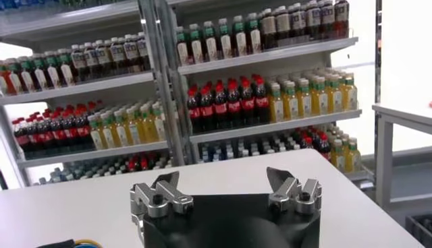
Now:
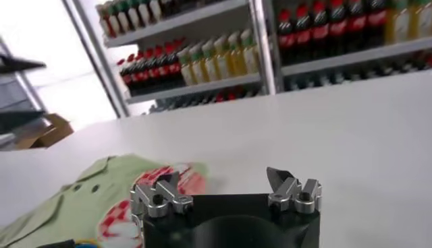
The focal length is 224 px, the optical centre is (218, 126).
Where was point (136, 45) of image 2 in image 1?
[44, 104]
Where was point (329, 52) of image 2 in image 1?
[230, 125]
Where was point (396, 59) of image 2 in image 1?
[283, 132]
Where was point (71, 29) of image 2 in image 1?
out of view
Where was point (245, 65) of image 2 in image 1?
[156, 132]
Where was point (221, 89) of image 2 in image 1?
[133, 154]
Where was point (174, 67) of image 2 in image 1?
[82, 130]
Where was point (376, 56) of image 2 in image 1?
[265, 130]
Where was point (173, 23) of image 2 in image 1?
[85, 88]
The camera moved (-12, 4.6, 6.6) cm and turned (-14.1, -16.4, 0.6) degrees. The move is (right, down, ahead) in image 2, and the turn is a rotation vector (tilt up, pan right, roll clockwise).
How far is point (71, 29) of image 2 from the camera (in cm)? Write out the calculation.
Match in image 1: out of view, so can't triangulate
Depth ≈ 210.1 cm
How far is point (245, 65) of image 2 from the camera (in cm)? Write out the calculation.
Match in image 1: (156, 132)
Lens distortion: small
Without the rotation = (156, 132) rotated by (14.1, 16.4, -0.6) degrees = (221, 77)
Shift in x = 221 − 245 = -24 px
Pixels from centre = 221 − 218 = 3 px
Depth = (focal length × move right − pixels from centre × move ahead) ÷ shift = (224 × (-12) − 3 × 6.6) ÷ (-24) = (-2688 − 19.8) ÷ (-24) = -2707.8 ÷ (-24) = 112.8 cm
